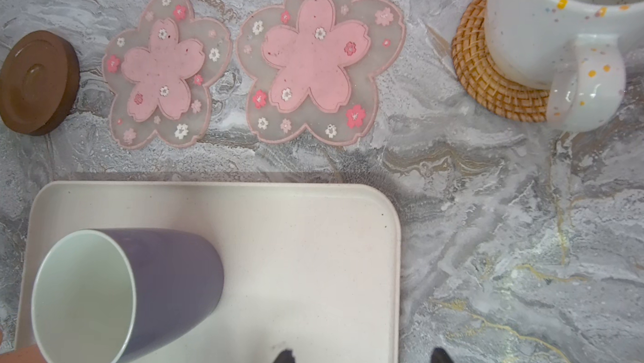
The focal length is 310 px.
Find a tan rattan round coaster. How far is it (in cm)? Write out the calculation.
Position in the image: (484, 65)
Edges: (462, 15), (524, 122)
Size in pixels = √((524 − 462)² + (122 − 15)²) = 124 px
Physical size ≈ 8.9 cm
Depth = focal length × physical size ÷ size in pixels = 310 × 8.9 ÷ 124 = 22.2 cm
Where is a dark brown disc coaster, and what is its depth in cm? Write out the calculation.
Position in the image: (38, 81)
Edges: (25, 134), (51, 32)
Size in pixels = √((51 − 25)² + (134 − 32)²) = 105 px
Physical size ≈ 10.7 cm
Depth = focal length × physical size ÷ size in pixels = 310 × 10.7 ÷ 105 = 31.6 cm
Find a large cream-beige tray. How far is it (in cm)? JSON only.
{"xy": [299, 232], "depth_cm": 25.4}
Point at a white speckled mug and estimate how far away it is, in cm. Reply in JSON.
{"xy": [551, 17], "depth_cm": 13.7}
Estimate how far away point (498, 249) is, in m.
0.22
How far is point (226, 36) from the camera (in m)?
0.29
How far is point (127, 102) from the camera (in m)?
0.31
